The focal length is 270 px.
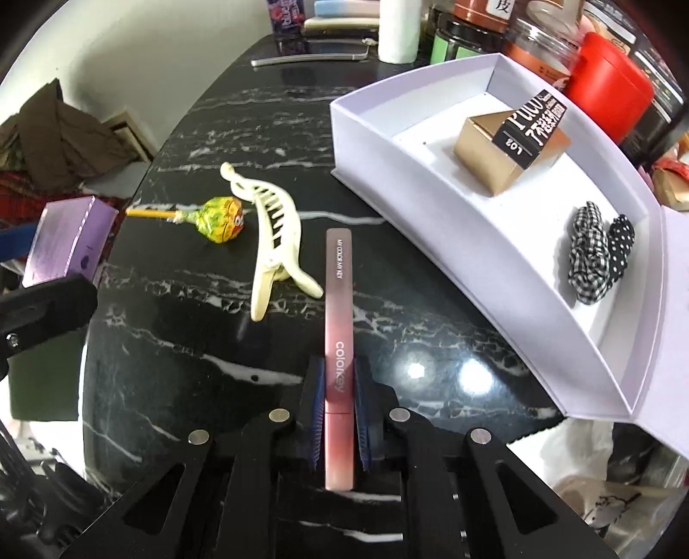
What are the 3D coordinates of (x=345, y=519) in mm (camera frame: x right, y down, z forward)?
(3, 121, 104)

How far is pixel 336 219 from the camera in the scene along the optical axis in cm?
15.2

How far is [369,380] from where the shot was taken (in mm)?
98

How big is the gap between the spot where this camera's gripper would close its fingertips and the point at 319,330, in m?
0.022

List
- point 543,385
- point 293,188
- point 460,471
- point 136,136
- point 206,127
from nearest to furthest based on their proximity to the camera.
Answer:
1. point 460,471
2. point 543,385
3. point 293,188
4. point 206,127
5. point 136,136

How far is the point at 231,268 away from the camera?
146 mm

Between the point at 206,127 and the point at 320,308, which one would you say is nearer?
the point at 320,308

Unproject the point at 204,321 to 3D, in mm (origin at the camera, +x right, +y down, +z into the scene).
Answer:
(-78, 16, 138)

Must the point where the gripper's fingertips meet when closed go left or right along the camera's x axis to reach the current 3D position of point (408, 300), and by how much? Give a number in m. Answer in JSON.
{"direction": "right", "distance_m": 0.036}

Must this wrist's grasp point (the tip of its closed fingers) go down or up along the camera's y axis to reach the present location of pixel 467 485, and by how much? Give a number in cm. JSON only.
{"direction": "down", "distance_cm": 1.8}

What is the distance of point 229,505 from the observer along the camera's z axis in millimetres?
41

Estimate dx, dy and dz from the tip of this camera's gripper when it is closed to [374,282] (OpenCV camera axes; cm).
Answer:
(1.8, -4.2, 1.1)

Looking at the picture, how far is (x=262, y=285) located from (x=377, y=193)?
79 mm

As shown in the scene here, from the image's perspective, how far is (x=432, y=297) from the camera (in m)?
0.136

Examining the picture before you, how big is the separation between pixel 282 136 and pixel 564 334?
0.219 m

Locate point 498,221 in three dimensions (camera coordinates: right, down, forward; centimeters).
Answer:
(10.2, -4.6, 14.4)

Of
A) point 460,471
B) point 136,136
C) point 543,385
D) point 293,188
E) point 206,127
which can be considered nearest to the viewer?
point 460,471

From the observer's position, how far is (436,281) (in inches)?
5.48

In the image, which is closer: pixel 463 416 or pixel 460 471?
pixel 460 471

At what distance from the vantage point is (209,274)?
5.76 inches

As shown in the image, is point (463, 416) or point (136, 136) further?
point (136, 136)

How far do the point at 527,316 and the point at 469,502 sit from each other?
83 mm

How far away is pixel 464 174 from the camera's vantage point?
154 millimetres

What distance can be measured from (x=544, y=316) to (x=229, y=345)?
154 millimetres

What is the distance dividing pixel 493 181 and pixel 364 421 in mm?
156

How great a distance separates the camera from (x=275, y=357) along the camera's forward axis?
0.131 meters
